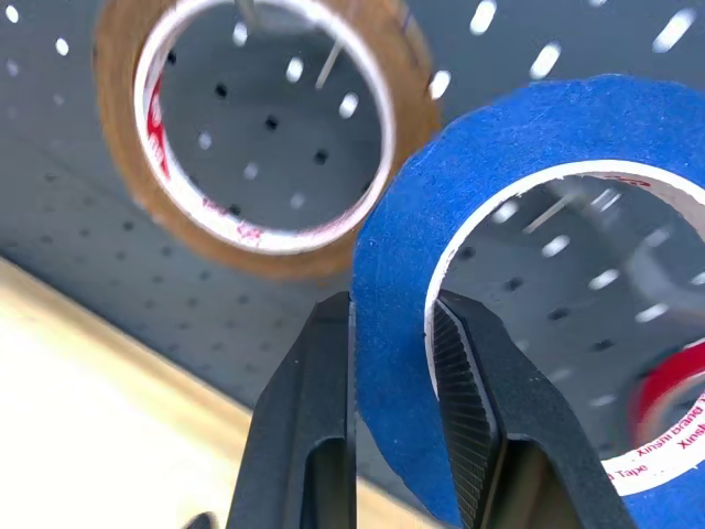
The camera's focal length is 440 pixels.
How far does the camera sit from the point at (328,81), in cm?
15.3cm
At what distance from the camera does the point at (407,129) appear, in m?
0.129m
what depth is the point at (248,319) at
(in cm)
24.7cm
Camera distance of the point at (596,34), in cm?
12.6cm
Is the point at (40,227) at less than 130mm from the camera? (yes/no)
No
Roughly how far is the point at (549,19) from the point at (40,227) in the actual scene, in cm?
27.3cm
